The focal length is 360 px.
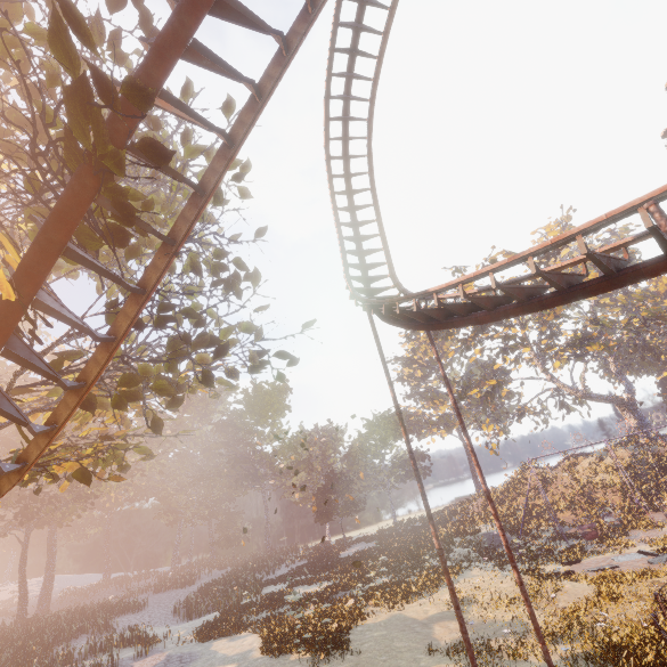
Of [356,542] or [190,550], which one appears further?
[190,550]

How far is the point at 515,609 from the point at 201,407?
226 feet

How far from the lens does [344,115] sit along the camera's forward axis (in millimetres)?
17475

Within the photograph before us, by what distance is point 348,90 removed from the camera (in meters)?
16.8

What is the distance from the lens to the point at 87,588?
58.4 meters

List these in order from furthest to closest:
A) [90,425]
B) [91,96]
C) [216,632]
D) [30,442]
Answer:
[90,425] → [216,632] → [30,442] → [91,96]

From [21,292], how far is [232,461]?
57895mm

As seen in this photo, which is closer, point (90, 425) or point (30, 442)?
point (30, 442)

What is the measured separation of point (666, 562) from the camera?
1892 cm

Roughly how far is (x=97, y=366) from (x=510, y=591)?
2128 centimetres

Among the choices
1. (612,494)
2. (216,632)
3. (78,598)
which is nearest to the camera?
(216,632)

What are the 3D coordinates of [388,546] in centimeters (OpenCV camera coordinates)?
(545, 2122, 3651)

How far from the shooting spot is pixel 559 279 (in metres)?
7.61

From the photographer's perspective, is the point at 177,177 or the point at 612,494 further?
the point at 612,494

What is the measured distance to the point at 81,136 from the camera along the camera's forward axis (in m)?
4.80

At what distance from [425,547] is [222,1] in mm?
34100

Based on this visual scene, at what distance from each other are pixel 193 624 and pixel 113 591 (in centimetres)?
4486

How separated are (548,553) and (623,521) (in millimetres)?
7769

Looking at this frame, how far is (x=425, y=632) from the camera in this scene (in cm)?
1611

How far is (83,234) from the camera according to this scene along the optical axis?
230 inches

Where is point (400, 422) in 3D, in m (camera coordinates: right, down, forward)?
(2.14, 2.83, 11.64)

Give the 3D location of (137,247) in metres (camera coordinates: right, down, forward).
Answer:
(-4.36, -1.90, 8.12)

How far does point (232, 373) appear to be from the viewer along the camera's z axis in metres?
13.4
